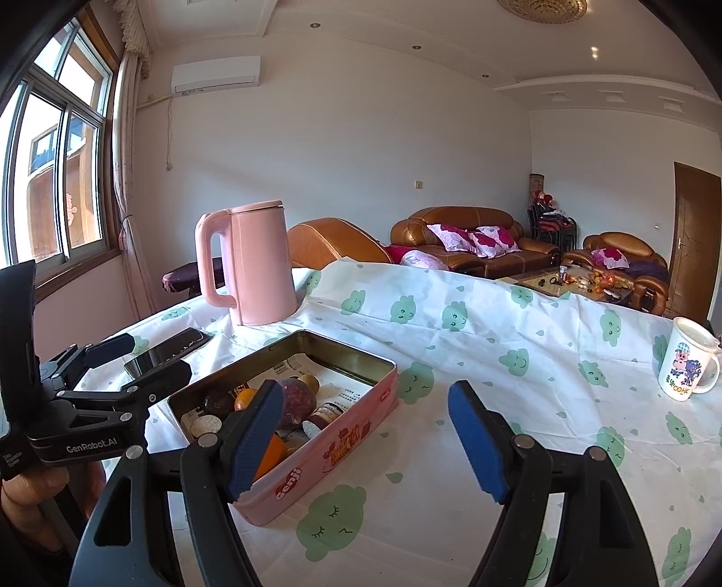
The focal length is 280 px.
<question>From the camera, how far is the spot at [586, 393] (m)? Reply in plain English.</question>
<answer>0.24 metres, roughly.</answer>
<question>What depth does the camera see the spot at [317, 201] at (m)? Reply in plain English.</question>
<answer>Approximately 2.41 metres.</answer>
<question>Distance of the spot at [387, 500] from the lens (m)? Reply in plain English.</question>
<answer>Around 0.18 metres.</answer>
<question>Looking at this photo, is the spot at [183, 260] or the spot at [395, 166] farther from where the picture was taken? Reply in plain English.</question>
<answer>the spot at [395, 166]</answer>
<question>From the camera's viewpoint, is the spot at [575, 285] closer in than the spot at [219, 183]?</question>
<answer>yes</answer>
<question>Find the distance between the spot at [317, 201] and the spot at [586, 393]. Measure in m. Reply in plain English.</question>
<answer>Looks like 2.54 metres.</answer>
